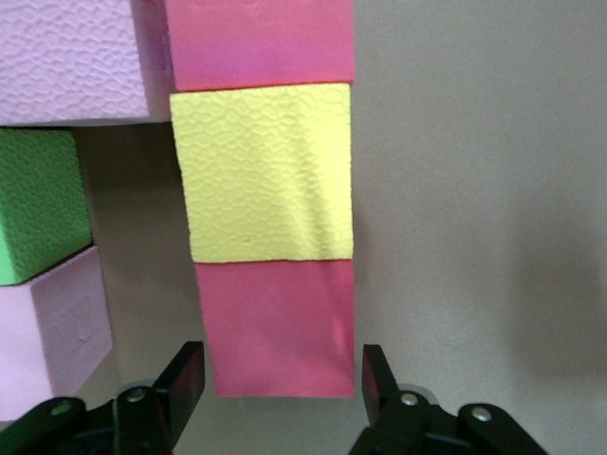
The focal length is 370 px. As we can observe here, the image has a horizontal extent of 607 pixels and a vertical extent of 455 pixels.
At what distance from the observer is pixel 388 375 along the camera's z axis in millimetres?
129

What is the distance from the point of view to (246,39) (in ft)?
0.385

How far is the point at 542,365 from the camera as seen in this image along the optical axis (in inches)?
8.08

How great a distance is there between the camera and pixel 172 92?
0.136 metres

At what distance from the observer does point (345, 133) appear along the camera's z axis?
0.396ft

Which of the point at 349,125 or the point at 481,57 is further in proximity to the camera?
the point at 481,57

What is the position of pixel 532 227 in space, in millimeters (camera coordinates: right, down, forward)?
(115, -2, 186)

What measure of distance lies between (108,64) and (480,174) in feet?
0.540

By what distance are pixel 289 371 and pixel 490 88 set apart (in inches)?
6.15

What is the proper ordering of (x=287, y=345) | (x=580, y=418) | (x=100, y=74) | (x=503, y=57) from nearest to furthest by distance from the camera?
(x=100, y=74) < (x=287, y=345) < (x=503, y=57) < (x=580, y=418)

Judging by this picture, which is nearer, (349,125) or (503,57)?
(349,125)

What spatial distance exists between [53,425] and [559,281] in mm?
223

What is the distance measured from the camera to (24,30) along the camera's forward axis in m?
0.116

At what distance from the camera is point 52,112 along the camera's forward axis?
0.400 feet

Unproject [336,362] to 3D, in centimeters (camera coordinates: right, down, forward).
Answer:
(1.2, 5.3, 14.7)

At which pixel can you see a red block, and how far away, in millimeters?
[277,327], 144 millimeters

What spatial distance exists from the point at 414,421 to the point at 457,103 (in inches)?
5.52

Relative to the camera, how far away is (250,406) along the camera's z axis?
222 mm
